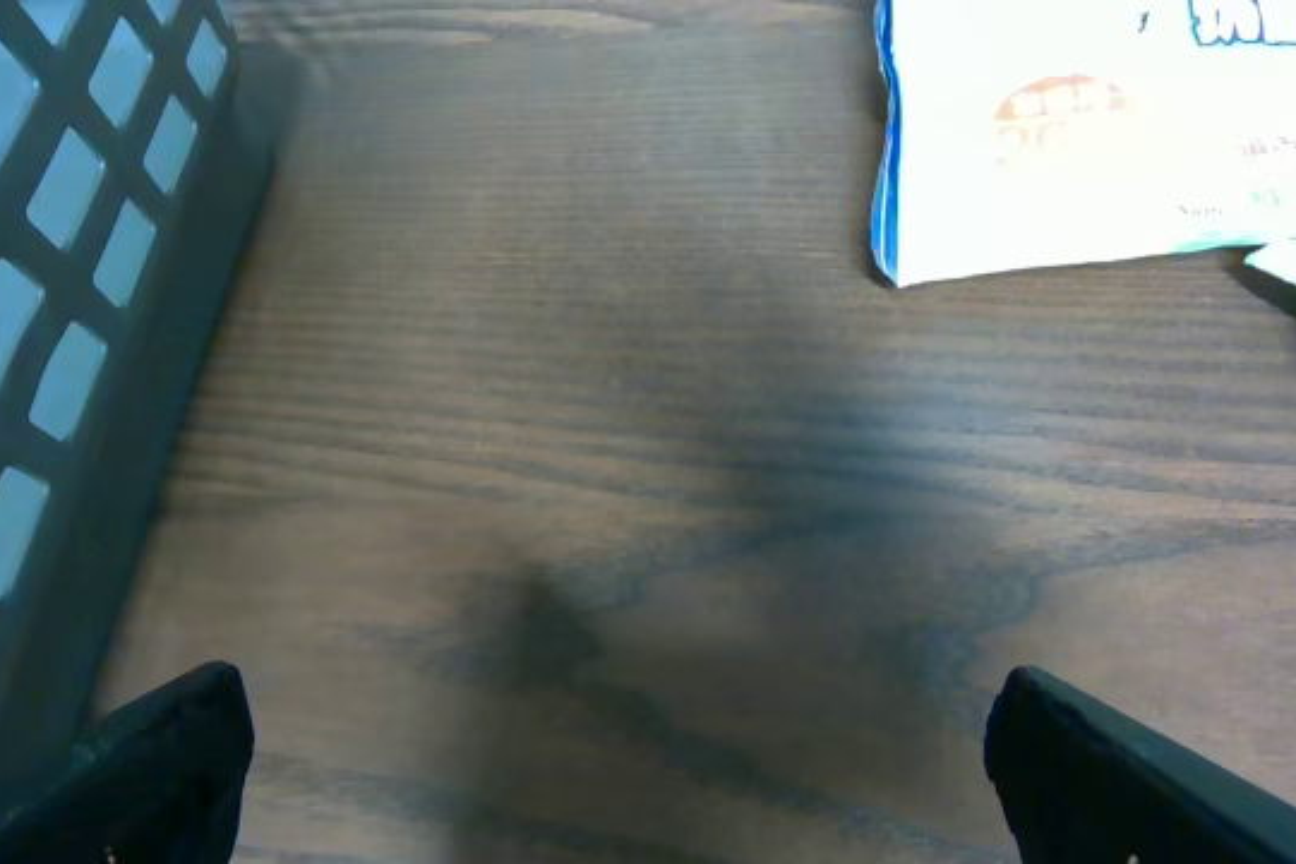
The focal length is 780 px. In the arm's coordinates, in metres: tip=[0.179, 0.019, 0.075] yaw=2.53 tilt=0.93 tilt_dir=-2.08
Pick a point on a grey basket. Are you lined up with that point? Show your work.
Grey basket: pixel (56, 169)
Where the gripper would land if lowered vertically: (659, 761)
Gap right in the image ≈ -0.118 m
Gap up in the image ≈ 0.109 m
Image right, in the arm's axes = (cos(yaw), sin(yaw)) = (cos(2.53), sin(2.53)) = (-0.819, 0.574)
Image up, in the arm's axes = (-sin(yaw), cos(yaw)) = (-0.574, -0.819)
Move = gap right × image right + gap up × image up = -0.118 × (-0.819, 0.574) + 0.109 × (-0.574, -0.819) = (0.034, -0.157) m
Goal = tip + move = (0.179, 0.019) + (0.034, -0.157) = (0.213, -0.138) m
Length of the move = √(0.034² + (-0.157)²) = 0.161 m
Lined up (within 0.02 m)? 0.161 ≥ 0.02, so no
